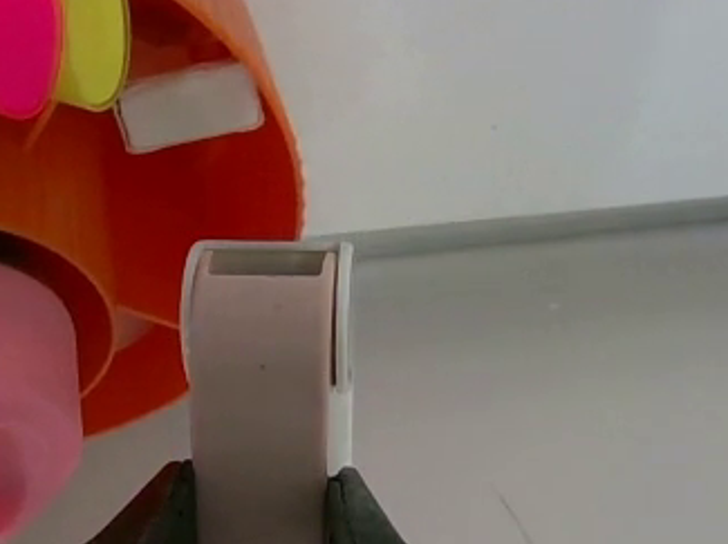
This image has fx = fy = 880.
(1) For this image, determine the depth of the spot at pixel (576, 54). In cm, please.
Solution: About 30.9 cm.
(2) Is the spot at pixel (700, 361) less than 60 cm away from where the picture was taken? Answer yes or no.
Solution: Yes.
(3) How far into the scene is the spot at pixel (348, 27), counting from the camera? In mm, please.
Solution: I'd estimate 279 mm.
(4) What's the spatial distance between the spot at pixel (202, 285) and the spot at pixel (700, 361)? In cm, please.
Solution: I'd say 31.2 cm.
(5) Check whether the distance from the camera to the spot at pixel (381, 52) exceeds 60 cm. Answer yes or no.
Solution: No.
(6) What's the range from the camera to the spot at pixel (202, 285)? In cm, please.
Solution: Around 12.9 cm.
